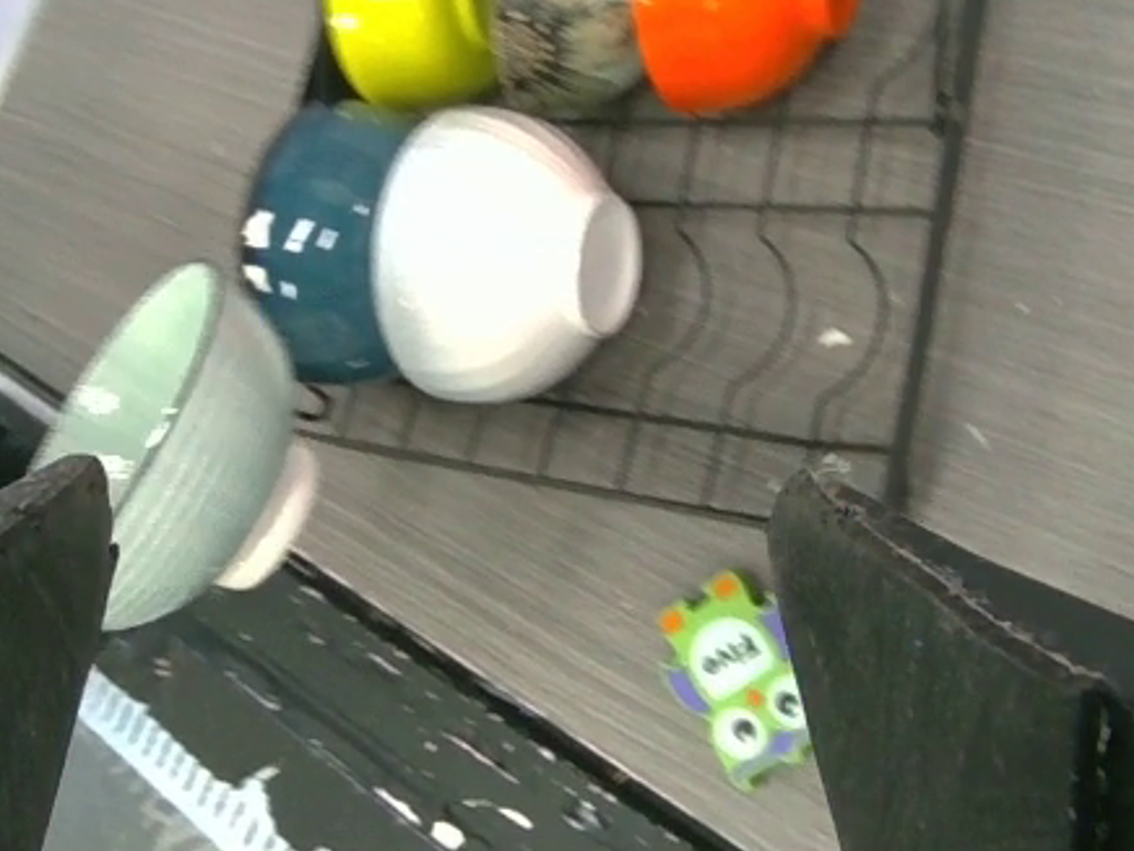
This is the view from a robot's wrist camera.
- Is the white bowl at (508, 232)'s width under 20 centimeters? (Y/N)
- Y
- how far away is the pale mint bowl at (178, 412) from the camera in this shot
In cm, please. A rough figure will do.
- 28 centimeters
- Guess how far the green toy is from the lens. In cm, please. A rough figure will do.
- 42 centimeters
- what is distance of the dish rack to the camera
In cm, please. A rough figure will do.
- 46 centimeters
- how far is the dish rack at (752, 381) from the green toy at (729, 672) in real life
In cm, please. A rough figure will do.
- 12 centimeters
